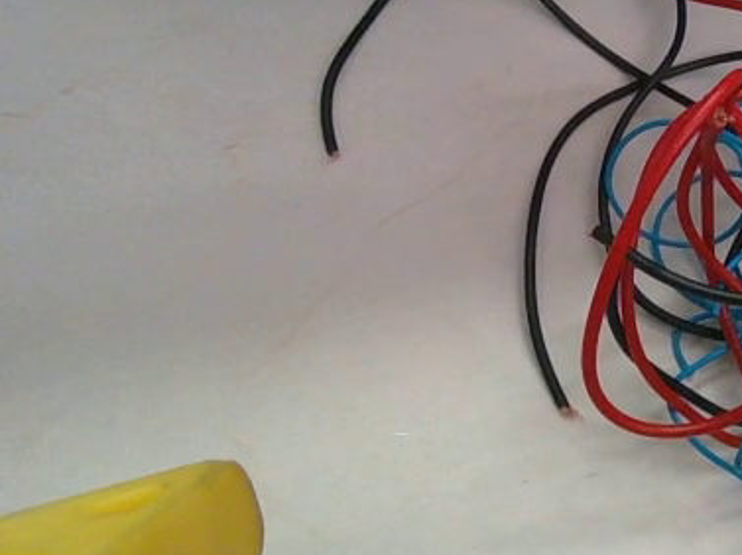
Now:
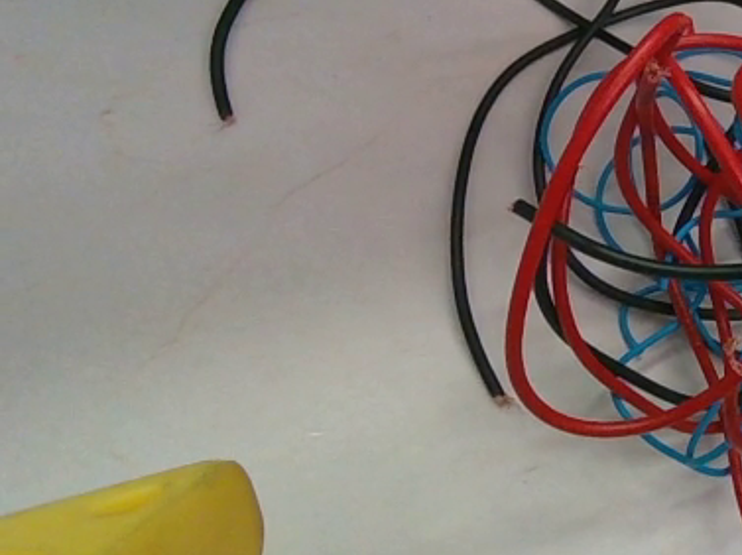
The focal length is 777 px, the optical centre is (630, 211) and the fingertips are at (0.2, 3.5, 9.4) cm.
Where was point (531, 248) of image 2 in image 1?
[608, 270]
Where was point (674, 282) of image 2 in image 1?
[724, 309]
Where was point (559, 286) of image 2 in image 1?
[627, 307]
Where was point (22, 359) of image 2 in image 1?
[159, 358]
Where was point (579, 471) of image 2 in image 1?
[635, 479]
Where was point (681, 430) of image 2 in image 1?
[730, 444]
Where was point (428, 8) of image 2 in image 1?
[506, 62]
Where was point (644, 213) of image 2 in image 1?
[700, 245]
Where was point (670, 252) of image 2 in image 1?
[721, 282]
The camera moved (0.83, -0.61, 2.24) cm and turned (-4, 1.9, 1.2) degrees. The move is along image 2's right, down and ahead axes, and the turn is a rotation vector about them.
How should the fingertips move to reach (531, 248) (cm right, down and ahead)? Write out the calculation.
Same point in image 1: (608, 270)
Lens distortion: small
With the camera's turn undone = (608, 270) rotated by (4, -1.9, -1.2) degrees = (583, 216)
Shift in x = 583 − 531 = 52 px
Pixels from centre = 583 − 630 = -47 px
Depth = (focal length × move right − pixels from centre × move ahead) ÷ shift = (777 × 0.83 − (-47) × 2.24) ÷ 52 = (644.91 − (-105.28)) ÷ 52 = 750.19 ÷ 52 = 14.4 cm
Right of the camera = (x − centre x) × depth ÷ focal length = (531 − 630) × 14.4 ÷ 777 = -1.8 cm
Down from the camera = (y − centre y) × depth ÷ focal length = (248 − 211) × 14.4 ÷ 777 = 0.7 cm
Offset = (right, down, depth) − fingertips = (-1.8, 0.7, 14.4) − (0.2, 3.5, 9.4) = (-2.0, -2.8, 5.0) cm
Would closing now pinch that exact spot? no
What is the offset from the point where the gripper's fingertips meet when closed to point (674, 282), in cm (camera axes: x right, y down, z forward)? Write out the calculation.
Same point in image 1: (724, 309)
Lens distortion: small
With the camera's turn undone = (724, 309) rotated by (4, -1.9, -1.2) degrees = (699, 252)
Shift in y = 252 − 282 = -30 px
Pixels from centre = 252 − 211 = 41 px
Depth = (focal length × move down − pixels from centre × move ahead) ÷ shift = (777 × (-0.61) − 41 × 2.24) ÷ (-30) = (-473.97 − 91.84) ÷ (-30) = -565.81 ÷ (-30) = 18.9 cm
Right of the camera = (x − centre x) × depth ÷ focal length = (674 − 630) × 18.9 ÷ 777 = 1.1 cm
Down from the camera = (y − centre y) × depth ÷ focal length = (282 − 211) × 18.9 ÷ 777 = 1.7 cm
Offset = (right, down, depth) − fingertips = (1.1, 1.7, 18.9) − (0.2, 3.5, 9.4) = (0.9, -1.8, 9.5) cm
Would closing now pinch that exact spot? no
